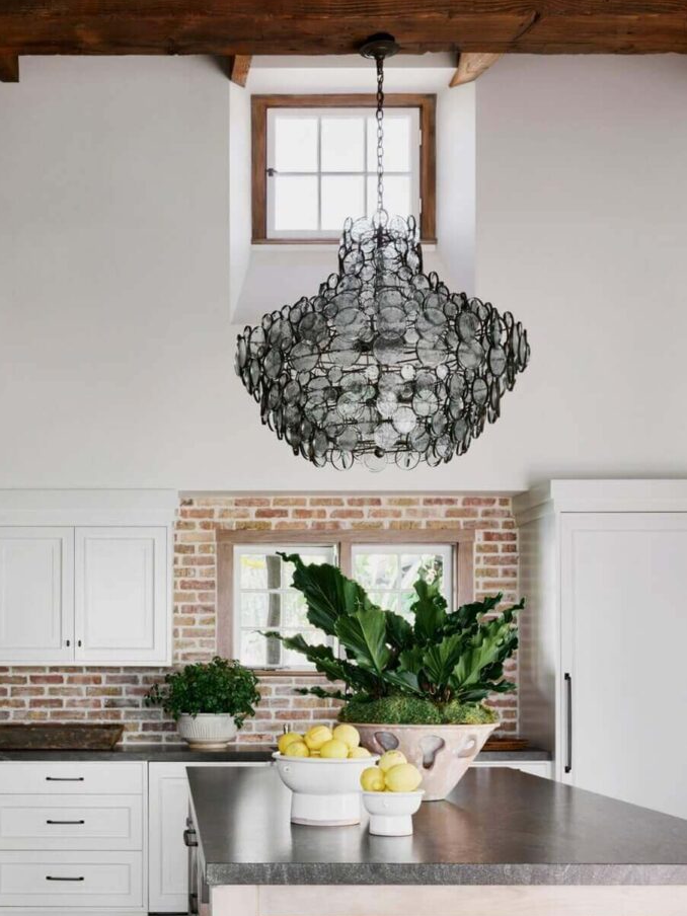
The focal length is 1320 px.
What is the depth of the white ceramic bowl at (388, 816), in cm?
327.3
